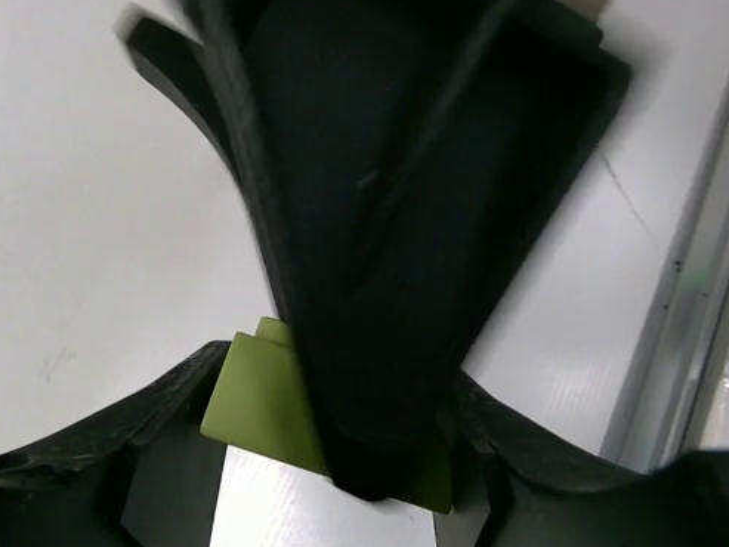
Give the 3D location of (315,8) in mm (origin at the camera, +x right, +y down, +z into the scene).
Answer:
(-8, -43, 95)

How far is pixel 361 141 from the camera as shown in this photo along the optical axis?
94mm

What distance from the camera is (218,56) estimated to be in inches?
3.61

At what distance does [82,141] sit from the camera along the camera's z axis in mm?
446

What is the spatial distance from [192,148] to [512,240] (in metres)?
0.400

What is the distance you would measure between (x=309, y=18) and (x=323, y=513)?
367mm

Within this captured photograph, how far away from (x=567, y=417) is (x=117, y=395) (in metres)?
0.327

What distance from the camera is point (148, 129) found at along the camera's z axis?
453 millimetres

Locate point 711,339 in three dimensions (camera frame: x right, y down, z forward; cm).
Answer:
(27.3, 5.2, 45.8)

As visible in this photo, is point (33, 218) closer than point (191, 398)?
No

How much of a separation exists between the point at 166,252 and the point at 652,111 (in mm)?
415

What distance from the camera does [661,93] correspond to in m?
0.503

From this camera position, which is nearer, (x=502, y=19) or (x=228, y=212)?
(x=502, y=19)

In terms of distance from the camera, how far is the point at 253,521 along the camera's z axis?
1.283ft

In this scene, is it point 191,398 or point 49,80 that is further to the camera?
point 49,80

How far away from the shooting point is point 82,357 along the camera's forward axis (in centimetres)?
40.7

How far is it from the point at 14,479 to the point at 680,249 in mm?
507

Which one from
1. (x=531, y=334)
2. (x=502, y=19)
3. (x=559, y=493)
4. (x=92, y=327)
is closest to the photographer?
(x=559, y=493)

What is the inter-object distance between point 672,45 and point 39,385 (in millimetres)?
582

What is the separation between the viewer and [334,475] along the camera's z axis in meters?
0.095

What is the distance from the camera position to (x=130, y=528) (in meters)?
0.077

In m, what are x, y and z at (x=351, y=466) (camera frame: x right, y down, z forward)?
(-0.002, 0.031, 0.092)

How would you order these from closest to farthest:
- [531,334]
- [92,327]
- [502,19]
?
1. [502,19]
2. [92,327]
3. [531,334]
